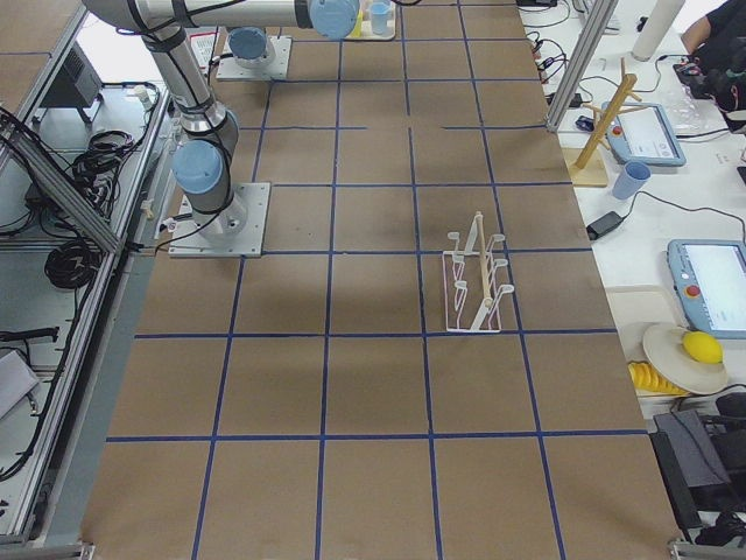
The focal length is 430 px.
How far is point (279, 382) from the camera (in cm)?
100.6
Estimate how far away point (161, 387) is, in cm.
100.2
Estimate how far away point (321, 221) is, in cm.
123.3
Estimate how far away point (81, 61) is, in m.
2.192
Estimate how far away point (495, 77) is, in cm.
154.7
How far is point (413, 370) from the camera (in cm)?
101.7
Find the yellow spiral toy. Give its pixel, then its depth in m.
(644, 377), 1.042 m
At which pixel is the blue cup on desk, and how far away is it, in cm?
(634, 174), 130.8 cm
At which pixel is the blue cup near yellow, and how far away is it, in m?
(379, 22), 1.631 m
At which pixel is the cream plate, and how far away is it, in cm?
(664, 348), 108.8 cm
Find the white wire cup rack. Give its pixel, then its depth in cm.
(473, 292), 111.5 cm
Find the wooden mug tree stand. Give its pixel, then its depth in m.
(586, 165), 1.408 m
